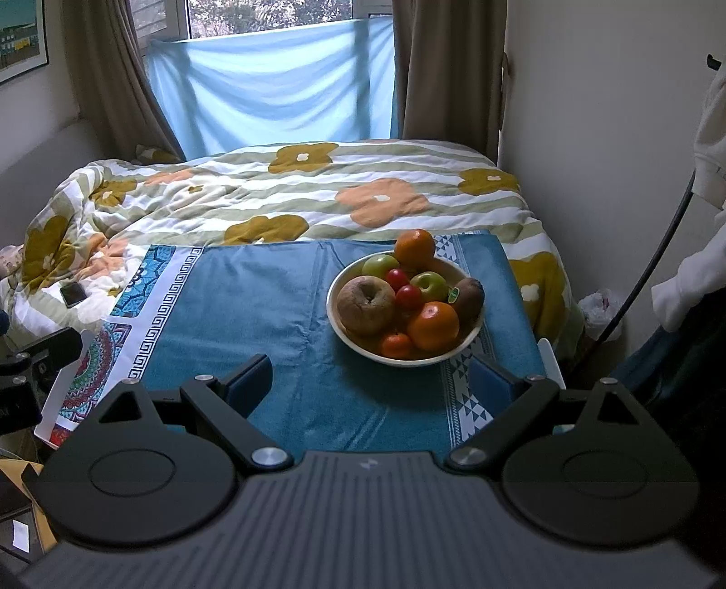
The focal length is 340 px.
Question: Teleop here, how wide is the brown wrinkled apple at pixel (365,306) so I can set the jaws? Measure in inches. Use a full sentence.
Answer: The real-world width of the brown wrinkled apple at pixel (365,306) is close to 2.7 in.

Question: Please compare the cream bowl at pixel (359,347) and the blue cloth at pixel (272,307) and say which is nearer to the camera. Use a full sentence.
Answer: Looking at the cream bowl at pixel (359,347) and the blue cloth at pixel (272,307), the camera sits closer to the cream bowl.

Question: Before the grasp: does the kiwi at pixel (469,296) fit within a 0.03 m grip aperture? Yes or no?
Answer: No

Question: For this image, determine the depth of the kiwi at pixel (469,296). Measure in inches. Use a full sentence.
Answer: The distance between the lens and the kiwi at pixel (469,296) is 15.6 in.

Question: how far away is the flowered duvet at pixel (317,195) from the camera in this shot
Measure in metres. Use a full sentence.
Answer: Seen from the camera, the flowered duvet at pixel (317,195) lies at a depth of 1.077 m.

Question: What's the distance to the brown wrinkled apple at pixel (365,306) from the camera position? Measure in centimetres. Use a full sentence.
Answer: The brown wrinkled apple at pixel (365,306) sits 38.2 cm from the camera.

